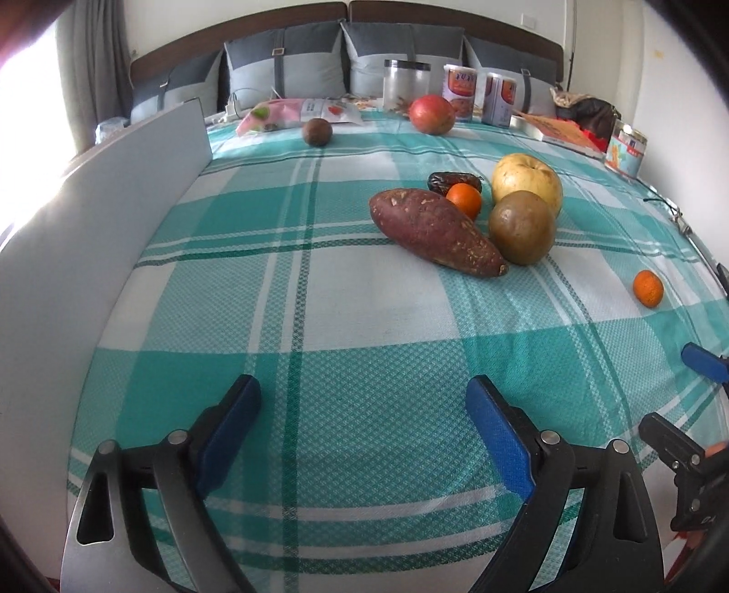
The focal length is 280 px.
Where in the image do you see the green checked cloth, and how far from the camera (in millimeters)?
(364, 310), 144 millimeters

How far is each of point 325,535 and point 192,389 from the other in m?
0.089

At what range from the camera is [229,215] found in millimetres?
213

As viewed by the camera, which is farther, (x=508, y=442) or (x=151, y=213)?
(x=151, y=213)

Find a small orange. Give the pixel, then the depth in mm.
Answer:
(464, 200), 176 mm

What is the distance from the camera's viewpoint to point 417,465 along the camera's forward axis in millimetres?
93

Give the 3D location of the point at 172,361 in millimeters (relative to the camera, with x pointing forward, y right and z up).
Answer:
(123, -101, -31)

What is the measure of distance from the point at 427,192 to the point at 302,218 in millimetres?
97

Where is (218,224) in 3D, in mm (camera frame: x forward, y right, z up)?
(204, -118, 64)

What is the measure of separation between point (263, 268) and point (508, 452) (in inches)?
6.29

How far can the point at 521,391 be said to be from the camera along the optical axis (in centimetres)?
11.0

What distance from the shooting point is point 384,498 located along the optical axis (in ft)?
0.280

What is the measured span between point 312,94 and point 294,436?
51.85 inches

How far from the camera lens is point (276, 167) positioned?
0.276 metres

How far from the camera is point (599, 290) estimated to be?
0.150 meters

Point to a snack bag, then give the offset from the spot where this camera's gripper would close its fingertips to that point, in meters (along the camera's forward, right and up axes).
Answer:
[296,111], offset (0.244, -0.106, 0.345)

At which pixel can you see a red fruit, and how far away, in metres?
(431,114), 0.327 metres

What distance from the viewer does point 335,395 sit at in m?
0.114

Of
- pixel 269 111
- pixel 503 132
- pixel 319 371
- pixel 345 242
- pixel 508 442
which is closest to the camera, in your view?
pixel 508 442

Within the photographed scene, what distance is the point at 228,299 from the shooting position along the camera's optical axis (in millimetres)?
152

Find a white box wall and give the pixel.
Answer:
[91, 219]

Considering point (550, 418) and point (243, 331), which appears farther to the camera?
point (243, 331)

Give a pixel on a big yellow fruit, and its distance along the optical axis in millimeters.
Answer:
(526, 182), 171 millimeters
